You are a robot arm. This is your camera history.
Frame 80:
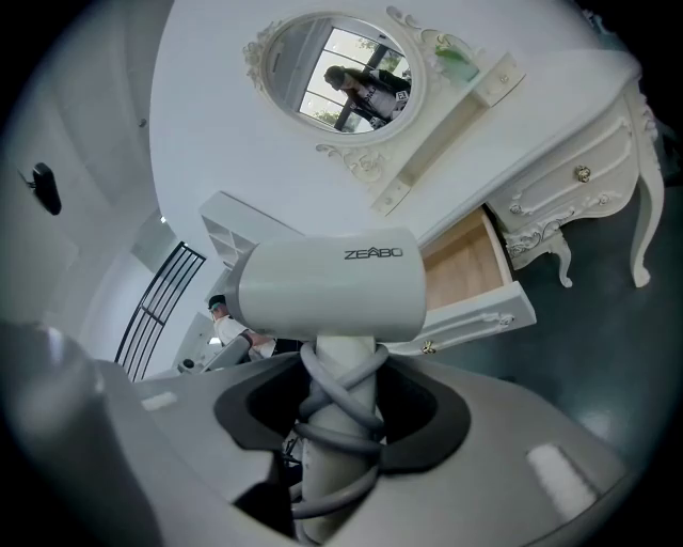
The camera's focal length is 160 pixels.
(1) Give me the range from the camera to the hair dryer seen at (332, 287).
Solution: 8.1 centimetres from the camera.
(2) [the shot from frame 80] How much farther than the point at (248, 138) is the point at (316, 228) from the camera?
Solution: Approximately 46.0 centimetres.
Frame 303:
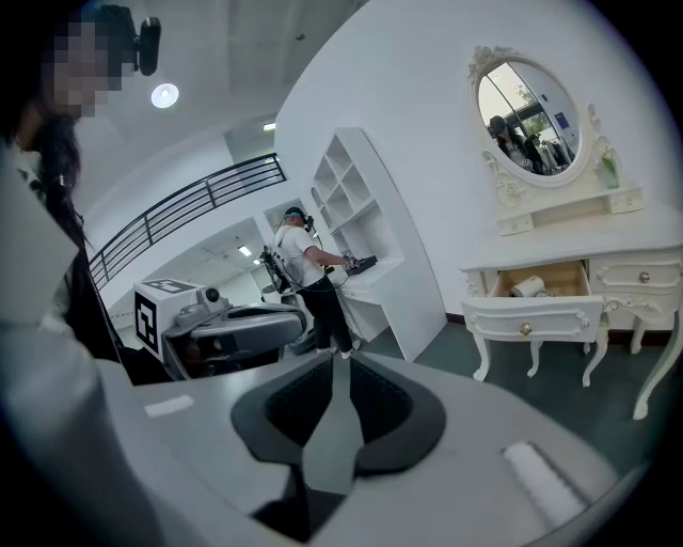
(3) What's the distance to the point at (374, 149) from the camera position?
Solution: Looks like 109.3 centimetres.
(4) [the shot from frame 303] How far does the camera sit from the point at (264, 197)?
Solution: Somewhere near 278.1 centimetres.
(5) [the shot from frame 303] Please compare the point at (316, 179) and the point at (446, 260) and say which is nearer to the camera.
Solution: The point at (446, 260) is closer.
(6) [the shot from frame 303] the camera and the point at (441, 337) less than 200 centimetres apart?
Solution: Yes.
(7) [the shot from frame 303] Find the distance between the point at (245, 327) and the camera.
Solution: The camera is 12.3 centimetres from the point at (245, 327).
